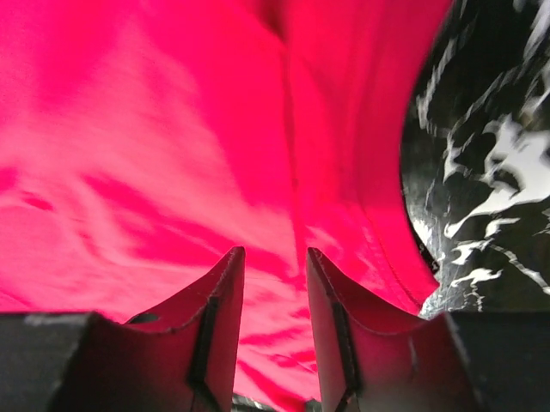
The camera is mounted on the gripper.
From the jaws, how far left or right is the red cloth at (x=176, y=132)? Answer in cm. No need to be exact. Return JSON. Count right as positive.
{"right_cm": -4}

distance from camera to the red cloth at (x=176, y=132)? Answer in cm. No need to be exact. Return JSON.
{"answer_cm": 15}

